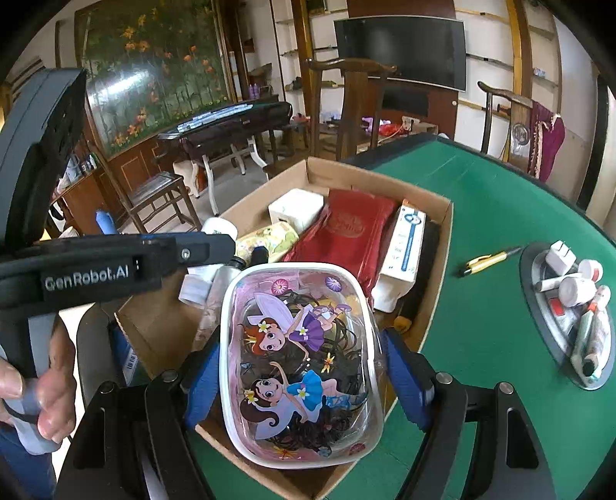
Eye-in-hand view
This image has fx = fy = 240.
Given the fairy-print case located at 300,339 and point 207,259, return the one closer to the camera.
The fairy-print case located at 300,339.
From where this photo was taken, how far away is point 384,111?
189.6 centimeters.
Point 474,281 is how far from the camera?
19.3 centimeters.
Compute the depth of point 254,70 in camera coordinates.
236.3 centimeters.
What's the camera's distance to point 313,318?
11.0 centimeters.
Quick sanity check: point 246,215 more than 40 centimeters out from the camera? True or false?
False.
